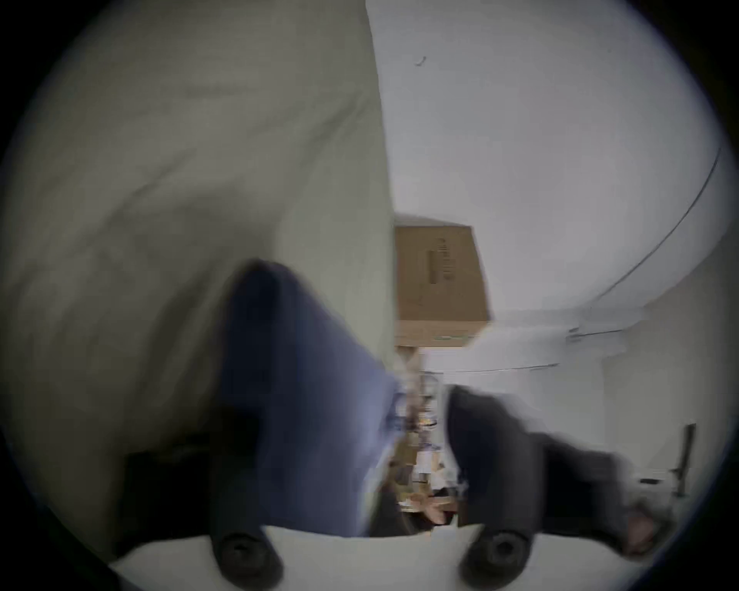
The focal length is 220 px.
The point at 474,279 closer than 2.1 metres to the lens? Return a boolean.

true

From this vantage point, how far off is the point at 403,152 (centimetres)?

The depth is 82.5 centimetres.

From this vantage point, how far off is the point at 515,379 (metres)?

I'd say 2.763 metres.

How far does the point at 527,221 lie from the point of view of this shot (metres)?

1.051 metres or so.

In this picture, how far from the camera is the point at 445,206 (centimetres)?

It's about 109.8 centimetres away.

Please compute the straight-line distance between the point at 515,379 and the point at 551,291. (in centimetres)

~173.6 centimetres

